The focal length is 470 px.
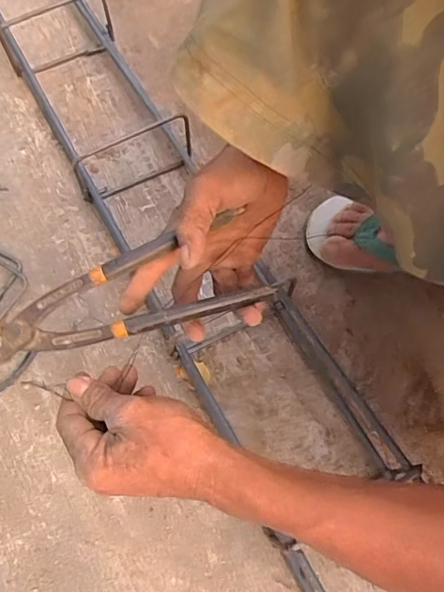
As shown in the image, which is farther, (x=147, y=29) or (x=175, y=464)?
(x=147, y=29)

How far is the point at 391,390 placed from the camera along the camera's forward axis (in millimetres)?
526

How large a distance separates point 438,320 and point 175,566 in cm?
39.9

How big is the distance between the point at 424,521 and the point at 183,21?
2.450ft

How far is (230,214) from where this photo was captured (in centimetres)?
36.1

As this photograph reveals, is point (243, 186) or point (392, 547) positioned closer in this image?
point (392, 547)

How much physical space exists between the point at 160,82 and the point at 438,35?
0.568m

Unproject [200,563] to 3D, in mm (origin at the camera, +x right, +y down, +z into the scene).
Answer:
(-22, 271, 443)

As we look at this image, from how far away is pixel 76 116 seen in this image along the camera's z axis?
684mm

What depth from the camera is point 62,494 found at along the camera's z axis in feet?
1.508

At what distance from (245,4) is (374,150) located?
10.4cm

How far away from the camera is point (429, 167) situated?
0.259 m

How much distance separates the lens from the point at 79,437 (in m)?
0.283

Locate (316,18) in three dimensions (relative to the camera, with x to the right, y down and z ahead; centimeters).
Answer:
(4.1, -12.0, 22.9)

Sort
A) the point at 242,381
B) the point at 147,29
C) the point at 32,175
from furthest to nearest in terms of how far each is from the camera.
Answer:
1. the point at 147,29
2. the point at 32,175
3. the point at 242,381

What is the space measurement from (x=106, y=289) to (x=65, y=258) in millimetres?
69

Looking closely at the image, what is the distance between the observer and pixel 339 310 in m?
0.565

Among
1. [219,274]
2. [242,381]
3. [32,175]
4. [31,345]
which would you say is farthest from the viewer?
[32,175]

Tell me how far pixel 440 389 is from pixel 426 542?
0.321 metres

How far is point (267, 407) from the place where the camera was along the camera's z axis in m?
0.518

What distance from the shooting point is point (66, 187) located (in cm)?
62.9

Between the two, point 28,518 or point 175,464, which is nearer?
point 175,464

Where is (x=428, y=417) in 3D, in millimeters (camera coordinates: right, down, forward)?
(223, 134, 513)
